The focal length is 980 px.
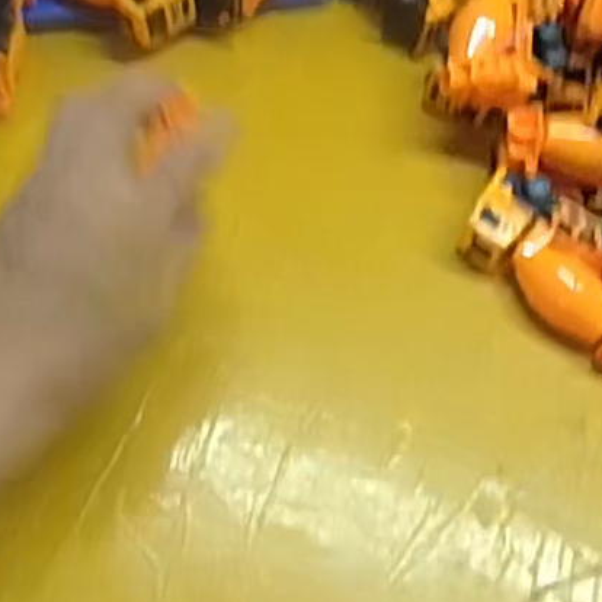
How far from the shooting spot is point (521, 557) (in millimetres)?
461

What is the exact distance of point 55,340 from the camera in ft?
1.228

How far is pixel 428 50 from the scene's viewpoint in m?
0.581

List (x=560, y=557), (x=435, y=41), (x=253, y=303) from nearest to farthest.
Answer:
(x=560, y=557) < (x=253, y=303) < (x=435, y=41)

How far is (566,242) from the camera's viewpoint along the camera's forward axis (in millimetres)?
509

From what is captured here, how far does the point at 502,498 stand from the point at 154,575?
0.537 feet

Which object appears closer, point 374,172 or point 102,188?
point 102,188

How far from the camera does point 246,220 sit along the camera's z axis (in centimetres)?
53.9

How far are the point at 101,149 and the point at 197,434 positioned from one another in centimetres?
15.4

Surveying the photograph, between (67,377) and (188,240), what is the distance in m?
0.082

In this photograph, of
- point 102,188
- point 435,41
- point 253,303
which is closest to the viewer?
point 102,188

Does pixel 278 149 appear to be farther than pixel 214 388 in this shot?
Yes

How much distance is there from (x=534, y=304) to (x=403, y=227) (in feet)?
0.265

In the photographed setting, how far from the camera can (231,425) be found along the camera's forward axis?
481 mm

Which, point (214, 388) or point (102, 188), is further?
point (214, 388)

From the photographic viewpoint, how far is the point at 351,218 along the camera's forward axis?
0.547m

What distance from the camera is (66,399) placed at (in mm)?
379

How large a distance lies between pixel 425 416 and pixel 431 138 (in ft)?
0.551

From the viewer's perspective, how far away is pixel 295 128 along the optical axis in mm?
571

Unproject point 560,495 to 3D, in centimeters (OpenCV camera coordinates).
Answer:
(11.9, 8.9, 47.6)

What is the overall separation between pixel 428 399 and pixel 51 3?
331 millimetres

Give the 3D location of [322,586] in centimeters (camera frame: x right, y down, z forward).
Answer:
(0.8, 12.7, 45.1)

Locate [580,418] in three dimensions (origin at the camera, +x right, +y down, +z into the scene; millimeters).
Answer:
(134, 56, 495)
